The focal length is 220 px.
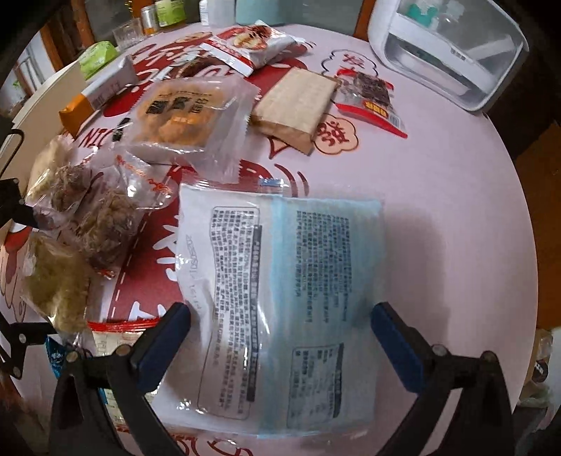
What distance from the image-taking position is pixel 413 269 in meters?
0.137

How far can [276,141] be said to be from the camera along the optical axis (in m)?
0.163

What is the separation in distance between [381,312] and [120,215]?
0.158 metres

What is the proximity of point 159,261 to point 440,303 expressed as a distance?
21.0 cm

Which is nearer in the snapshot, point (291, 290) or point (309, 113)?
point (291, 290)

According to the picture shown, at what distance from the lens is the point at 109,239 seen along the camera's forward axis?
4.01 inches

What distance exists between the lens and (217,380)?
8.2 centimetres

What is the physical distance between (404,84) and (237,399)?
0.420 metres

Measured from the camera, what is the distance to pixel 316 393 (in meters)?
0.085

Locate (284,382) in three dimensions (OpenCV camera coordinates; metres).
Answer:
(0.002, 0.065, 0.084)

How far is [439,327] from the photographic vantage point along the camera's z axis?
0.407 feet

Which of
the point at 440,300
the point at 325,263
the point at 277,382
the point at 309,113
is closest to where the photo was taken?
the point at 277,382

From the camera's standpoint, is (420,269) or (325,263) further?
(420,269)

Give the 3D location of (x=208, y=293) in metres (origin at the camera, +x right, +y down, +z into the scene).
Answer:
(-0.035, 0.025, 0.096)

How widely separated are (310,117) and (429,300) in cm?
17.7

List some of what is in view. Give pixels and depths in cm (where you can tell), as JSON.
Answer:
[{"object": "tan packet", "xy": [295, 105], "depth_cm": 16.2}, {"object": "white bin", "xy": [452, 53]}]

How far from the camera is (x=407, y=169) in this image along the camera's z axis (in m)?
0.166

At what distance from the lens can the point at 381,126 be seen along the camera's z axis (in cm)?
17.9
